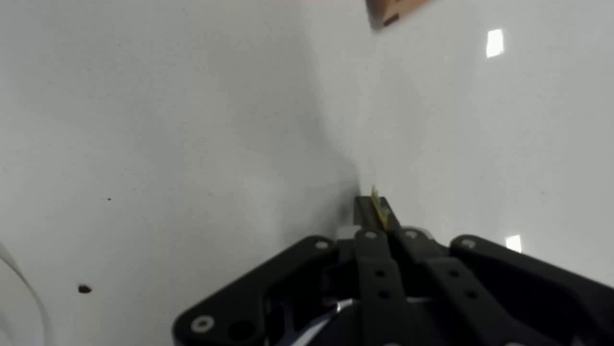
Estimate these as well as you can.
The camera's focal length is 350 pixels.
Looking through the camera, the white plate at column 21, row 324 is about eighteen centimetres away.
